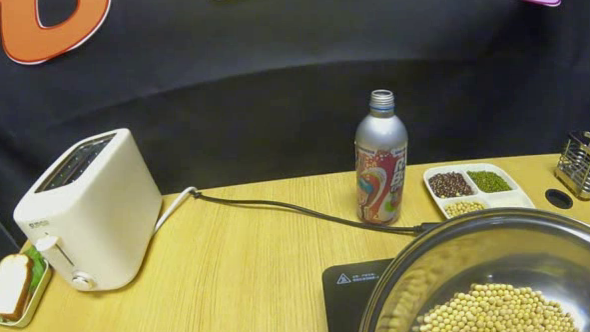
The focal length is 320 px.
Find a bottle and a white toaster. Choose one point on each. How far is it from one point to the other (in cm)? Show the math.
Bottle: pixel (381, 161), depth: about 34.7 cm
White toaster: pixel (89, 208), depth: about 29.5 cm
Offset in the image plane: about 33.4 cm
Depth offset = 34.7 - 29.5 = 5.2 cm
Total distance = sqrt(offset in the image plane^2 + depth offset^2) = sqrt(33.4^2 + 5.2^2) = 33.8 cm
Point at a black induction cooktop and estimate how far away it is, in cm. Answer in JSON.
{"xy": [344, 289], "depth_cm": 28.8}
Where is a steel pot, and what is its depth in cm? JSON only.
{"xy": [576, 269], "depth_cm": 21.4}
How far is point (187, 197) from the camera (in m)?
0.519
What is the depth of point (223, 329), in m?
0.315
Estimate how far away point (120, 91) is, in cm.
46.8
